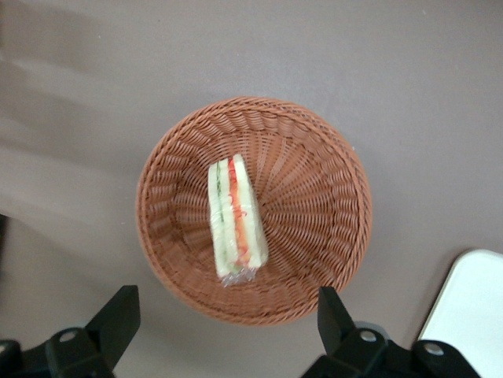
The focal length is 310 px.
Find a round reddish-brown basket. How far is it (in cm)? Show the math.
Location: (306, 173)
Opposite edges: (137, 211), (371, 211)
Span in the image = 371 - 137 = 234 px
Real span: about 28.7 cm
Depth = focal length * real span / span in the image = 310 * 28.7 / 234 = 38.0 cm
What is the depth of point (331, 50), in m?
0.38
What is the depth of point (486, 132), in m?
0.39
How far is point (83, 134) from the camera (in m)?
0.42
